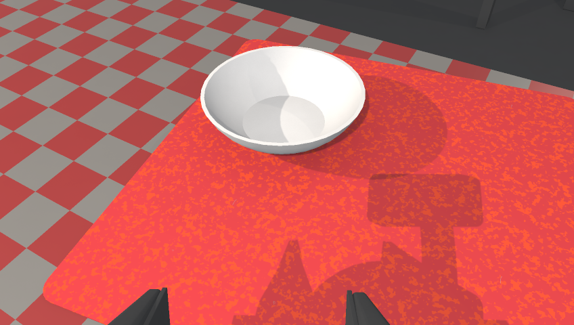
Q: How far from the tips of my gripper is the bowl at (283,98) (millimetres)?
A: 302
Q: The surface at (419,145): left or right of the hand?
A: right
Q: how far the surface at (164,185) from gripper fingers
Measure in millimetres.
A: 237
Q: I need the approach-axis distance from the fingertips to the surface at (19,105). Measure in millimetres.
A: 301
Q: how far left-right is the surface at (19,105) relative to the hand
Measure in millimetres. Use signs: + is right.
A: -239
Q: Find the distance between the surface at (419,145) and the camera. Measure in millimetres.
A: 367
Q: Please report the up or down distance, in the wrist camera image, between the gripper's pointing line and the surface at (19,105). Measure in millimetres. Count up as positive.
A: 3
